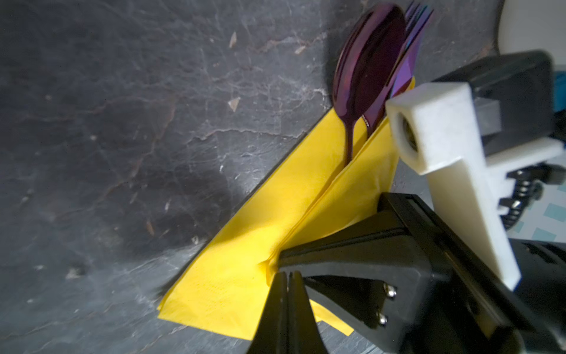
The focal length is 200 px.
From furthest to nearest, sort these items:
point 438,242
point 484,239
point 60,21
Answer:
point 438,242 → point 484,239 → point 60,21

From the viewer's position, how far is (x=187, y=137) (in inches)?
3.44

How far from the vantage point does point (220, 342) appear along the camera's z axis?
133 mm

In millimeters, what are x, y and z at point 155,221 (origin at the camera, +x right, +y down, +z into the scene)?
(-61, 22, 92)

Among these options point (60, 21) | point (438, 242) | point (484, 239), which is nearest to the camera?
point (60, 21)

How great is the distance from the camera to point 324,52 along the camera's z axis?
0.346 feet

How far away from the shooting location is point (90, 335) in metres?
0.094

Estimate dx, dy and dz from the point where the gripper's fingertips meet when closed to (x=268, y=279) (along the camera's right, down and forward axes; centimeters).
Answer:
(-1.1, 1.6, 3.6)

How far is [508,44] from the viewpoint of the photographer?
170mm

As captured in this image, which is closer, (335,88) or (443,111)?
(443,111)

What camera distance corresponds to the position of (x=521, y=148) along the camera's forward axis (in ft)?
0.241

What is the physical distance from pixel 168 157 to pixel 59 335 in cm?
8.8

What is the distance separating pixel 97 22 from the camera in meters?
0.065

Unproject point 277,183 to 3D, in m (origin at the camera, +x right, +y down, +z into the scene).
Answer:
(-0.005, 0.007, 0.115)

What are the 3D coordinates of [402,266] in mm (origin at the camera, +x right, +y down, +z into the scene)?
(56, 43, 95)

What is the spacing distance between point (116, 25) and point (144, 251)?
8.6 cm

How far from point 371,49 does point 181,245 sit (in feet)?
0.439

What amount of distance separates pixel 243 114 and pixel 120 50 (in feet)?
0.158

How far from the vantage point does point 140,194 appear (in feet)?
0.281

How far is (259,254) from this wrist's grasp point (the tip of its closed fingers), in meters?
0.034

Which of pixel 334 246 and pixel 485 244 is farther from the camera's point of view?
pixel 334 246

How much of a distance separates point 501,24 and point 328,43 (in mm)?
182

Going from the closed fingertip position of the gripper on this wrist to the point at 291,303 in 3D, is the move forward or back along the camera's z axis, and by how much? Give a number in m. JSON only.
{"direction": "back", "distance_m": 0.021}

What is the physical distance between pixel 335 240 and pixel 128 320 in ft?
0.385

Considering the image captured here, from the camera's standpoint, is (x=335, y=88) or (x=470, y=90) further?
(x=335, y=88)

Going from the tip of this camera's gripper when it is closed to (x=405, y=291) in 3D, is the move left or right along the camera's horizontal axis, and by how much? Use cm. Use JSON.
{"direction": "right", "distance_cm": 6.0}

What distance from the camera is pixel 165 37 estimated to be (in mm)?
74
